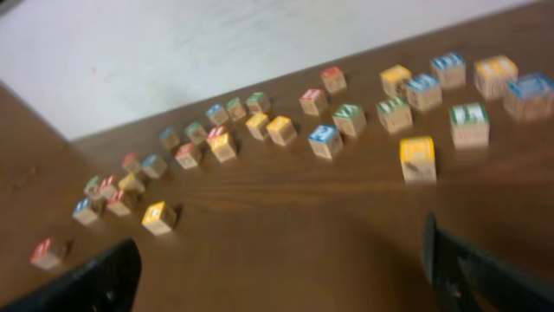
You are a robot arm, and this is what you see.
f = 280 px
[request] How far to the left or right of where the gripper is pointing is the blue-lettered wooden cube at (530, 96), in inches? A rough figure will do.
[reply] right by 10 inches
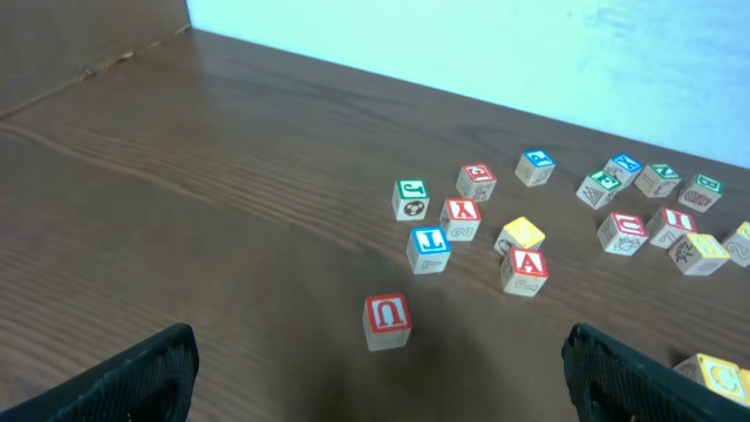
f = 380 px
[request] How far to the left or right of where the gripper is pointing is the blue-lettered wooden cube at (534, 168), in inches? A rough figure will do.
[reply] right by 7 inches
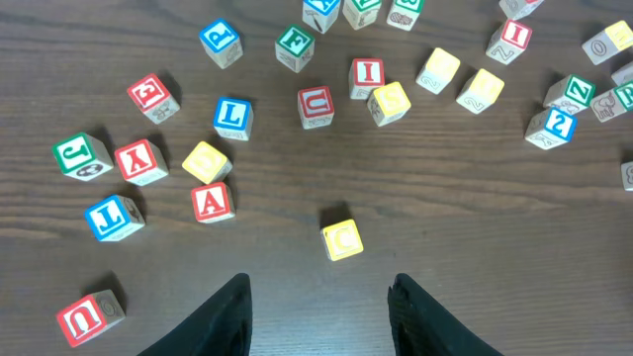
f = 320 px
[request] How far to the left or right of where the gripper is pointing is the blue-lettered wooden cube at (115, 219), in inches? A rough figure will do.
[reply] left by 7 inches
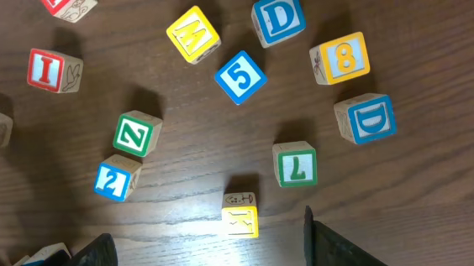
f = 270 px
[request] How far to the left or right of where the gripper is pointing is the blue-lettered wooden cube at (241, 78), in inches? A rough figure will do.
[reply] right by 1 inch
